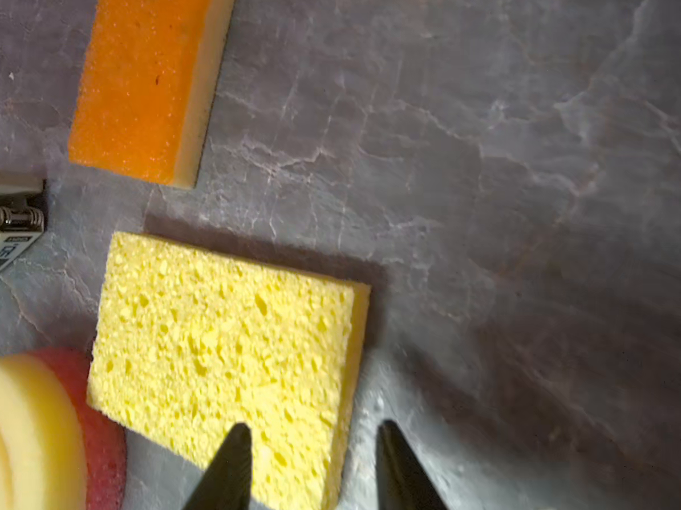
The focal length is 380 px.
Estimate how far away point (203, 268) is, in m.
0.154
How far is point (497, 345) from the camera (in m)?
0.120
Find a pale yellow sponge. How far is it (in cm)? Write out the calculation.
Location: (228, 341)
Opposite edges: (202, 467), (249, 261)
Size in the image = √((249 - 202)² + (467 - 261)²) = 211 px
Real size ≈ 7.6 cm
Distance = focal length · real size / size in the image = 380 · 7.6 / 211 = 13.7 cm
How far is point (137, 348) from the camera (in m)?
0.166
